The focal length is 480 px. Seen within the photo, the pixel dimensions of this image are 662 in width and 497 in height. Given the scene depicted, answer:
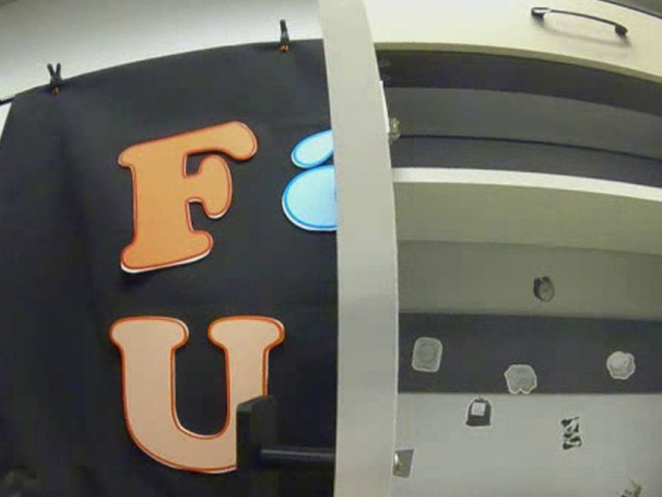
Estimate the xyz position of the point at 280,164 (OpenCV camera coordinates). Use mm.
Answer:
(-66, -137, 659)

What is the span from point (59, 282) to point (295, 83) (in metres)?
0.51

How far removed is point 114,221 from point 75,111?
0.26 metres

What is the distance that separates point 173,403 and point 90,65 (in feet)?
2.43

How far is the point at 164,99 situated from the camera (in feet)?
2.28

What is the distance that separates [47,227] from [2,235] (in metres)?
0.11

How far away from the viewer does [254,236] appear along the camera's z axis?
2.117ft

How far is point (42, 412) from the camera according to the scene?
24.75 inches

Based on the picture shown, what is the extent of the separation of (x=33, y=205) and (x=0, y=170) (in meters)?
0.13

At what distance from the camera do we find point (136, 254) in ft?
2.17

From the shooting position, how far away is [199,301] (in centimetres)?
63.7

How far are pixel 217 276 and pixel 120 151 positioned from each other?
28.8cm

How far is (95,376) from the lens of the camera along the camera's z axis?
631mm

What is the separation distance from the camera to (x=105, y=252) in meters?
0.66

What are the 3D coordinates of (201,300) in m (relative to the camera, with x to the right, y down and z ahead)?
(-0.181, 0.079, 0.637)

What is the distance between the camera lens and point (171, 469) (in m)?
0.59

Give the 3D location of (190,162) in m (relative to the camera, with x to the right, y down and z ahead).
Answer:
(-0.201, -0.153, 0.681)

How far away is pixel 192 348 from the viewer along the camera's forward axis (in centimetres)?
62.0
